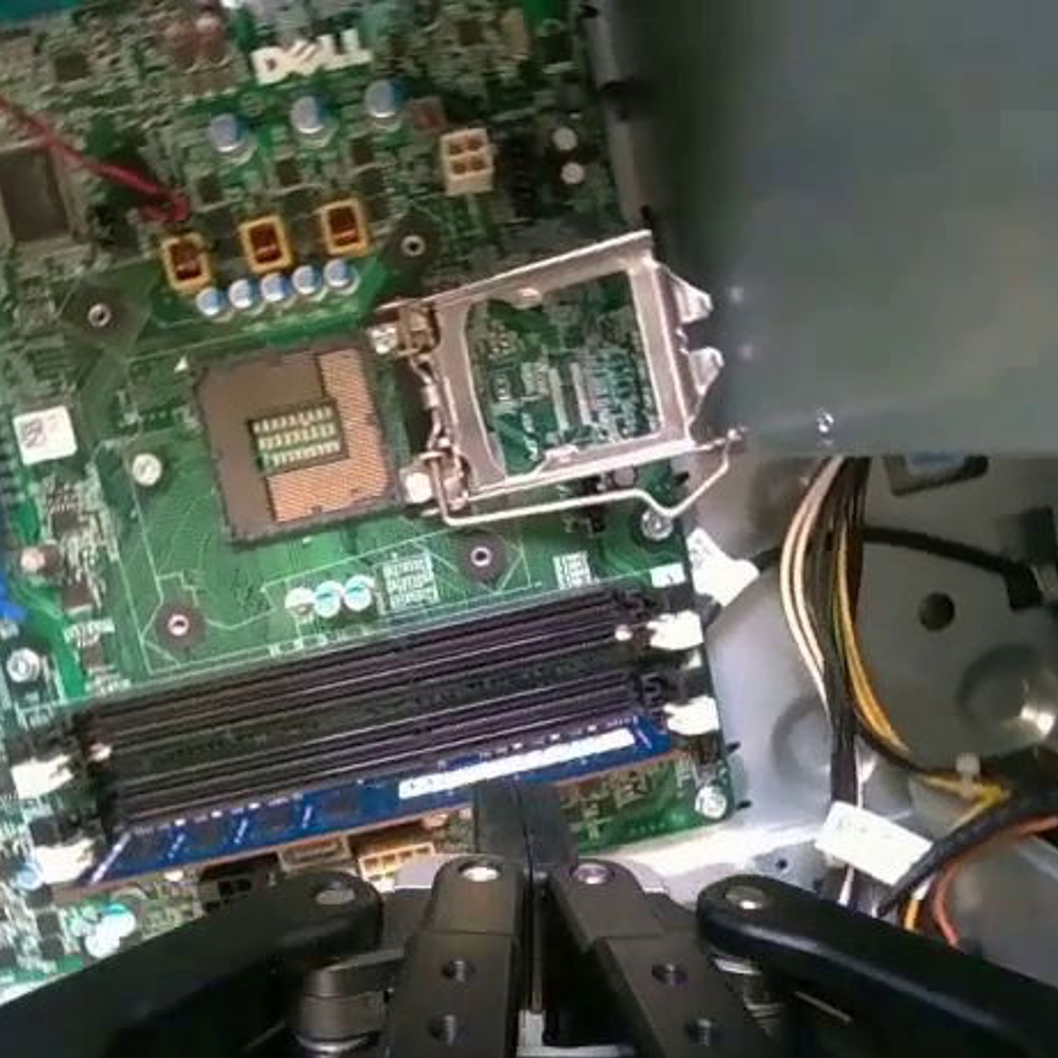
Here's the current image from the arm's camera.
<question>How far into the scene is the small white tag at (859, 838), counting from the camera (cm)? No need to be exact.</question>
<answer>21</answer>
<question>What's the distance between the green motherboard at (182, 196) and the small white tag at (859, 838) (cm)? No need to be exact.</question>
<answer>21</answer>
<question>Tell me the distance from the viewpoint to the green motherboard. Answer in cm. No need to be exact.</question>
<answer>21</answer>
